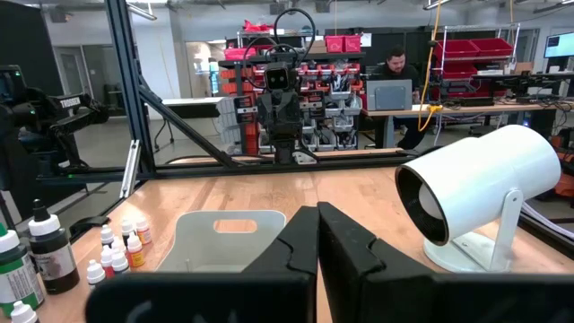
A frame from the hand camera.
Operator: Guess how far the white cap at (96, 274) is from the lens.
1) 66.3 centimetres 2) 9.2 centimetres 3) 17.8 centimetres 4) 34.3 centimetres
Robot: 4
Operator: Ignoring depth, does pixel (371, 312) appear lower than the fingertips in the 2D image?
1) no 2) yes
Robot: 2
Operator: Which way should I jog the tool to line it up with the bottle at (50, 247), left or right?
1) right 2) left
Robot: 2
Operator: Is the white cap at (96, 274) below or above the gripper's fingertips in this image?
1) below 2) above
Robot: 1
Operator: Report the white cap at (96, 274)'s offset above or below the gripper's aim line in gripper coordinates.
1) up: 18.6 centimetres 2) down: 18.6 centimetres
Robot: 2
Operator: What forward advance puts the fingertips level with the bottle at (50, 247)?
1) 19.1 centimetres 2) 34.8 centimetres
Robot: 1
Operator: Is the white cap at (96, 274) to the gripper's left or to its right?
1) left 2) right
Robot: 1
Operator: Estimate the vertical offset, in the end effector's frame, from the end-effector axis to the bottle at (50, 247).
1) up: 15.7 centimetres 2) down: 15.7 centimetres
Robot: 2
